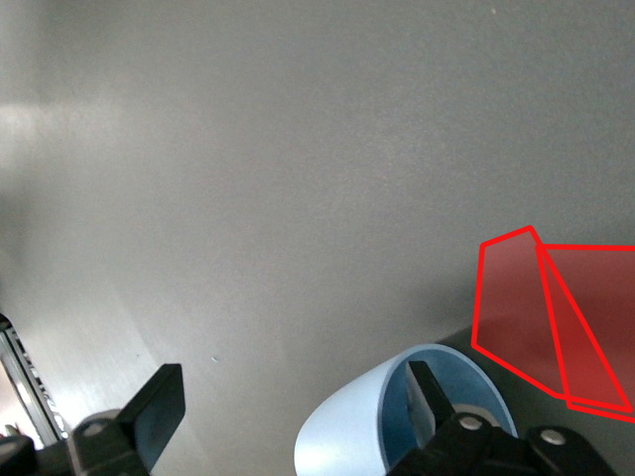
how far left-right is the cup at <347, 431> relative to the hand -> 2.2 cm right
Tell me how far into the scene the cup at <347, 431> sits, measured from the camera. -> 16.5 cm
